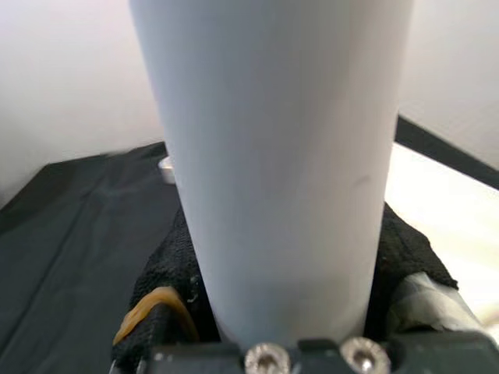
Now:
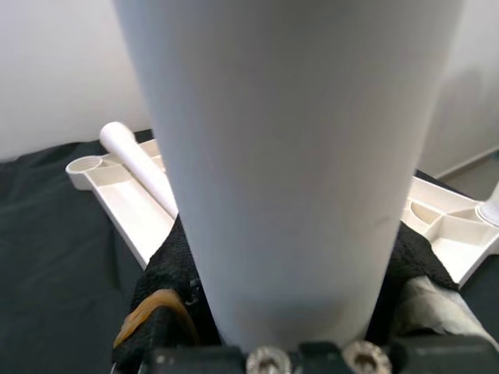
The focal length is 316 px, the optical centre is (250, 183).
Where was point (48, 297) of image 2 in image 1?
[129, 276]
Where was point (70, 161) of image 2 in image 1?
[163, 158]
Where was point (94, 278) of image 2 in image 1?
hidden
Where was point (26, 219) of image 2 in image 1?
[125, 205]
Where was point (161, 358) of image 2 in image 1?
on the gripper
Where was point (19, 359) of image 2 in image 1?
[102, 323]
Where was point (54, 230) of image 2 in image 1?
[143, 218]
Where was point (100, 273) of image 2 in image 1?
hidden
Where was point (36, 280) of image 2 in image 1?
[123, 260]
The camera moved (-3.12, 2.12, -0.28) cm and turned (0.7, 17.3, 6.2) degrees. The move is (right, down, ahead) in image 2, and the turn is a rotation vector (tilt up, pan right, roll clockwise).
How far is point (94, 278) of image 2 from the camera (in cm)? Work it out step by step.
Same point in image 1: hidden, so can't triangulate
Depth by eye ≈ 33.9 cm
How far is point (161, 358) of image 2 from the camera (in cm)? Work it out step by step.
Same point in image 1: it moves with the camera, so can't triangulate
Depth by eye ≈ 5.6 cm
